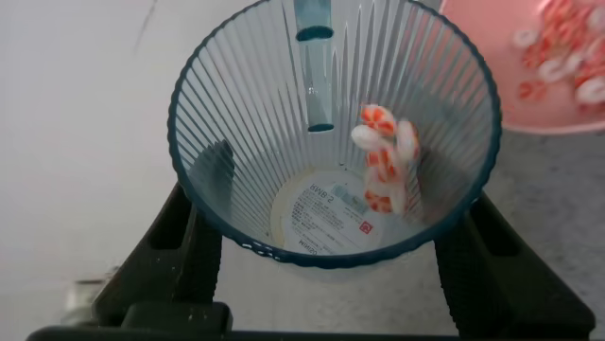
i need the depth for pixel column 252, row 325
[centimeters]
Around 46.5 centimeters.
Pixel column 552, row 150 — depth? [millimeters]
Close to 220 millimeters.
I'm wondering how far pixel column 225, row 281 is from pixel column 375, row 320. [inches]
Best guess: 12.5 inches.
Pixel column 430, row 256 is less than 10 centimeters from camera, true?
No
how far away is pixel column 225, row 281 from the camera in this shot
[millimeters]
The camera is 545 millimeters from pixel column 225, row 281.
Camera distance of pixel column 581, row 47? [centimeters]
I'd estimate 20.5 centimeters.
